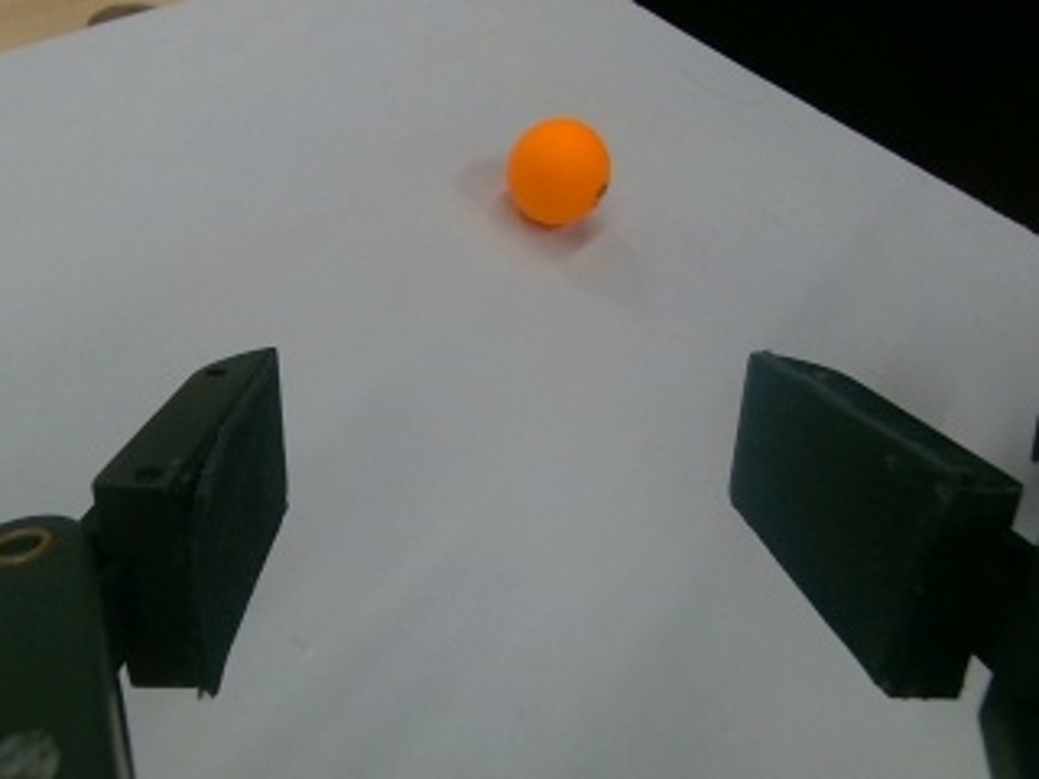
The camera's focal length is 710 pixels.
need width of the small orange ping-pong ball
Report lengths in millimeters. Reply in plain English.
About 38 millimeters across.

Looking at this photo, what's the depth of the small orange ping-pong ball? Report lengths in millimeters. Reply in plain English.
Roughly 263 millimeters.

